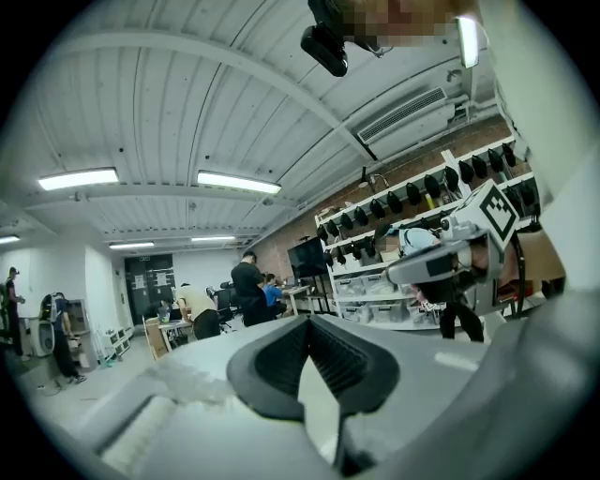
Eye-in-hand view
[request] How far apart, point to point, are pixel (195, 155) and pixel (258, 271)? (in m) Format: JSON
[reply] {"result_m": 1.841}
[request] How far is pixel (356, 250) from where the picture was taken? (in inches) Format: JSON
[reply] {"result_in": 71.3}
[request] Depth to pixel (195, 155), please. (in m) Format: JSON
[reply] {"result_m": 1.450}
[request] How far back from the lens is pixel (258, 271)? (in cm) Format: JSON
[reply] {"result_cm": 192.6}
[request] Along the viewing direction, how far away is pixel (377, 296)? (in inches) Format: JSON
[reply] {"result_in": 66.8}
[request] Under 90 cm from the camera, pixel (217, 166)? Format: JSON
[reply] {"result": false}
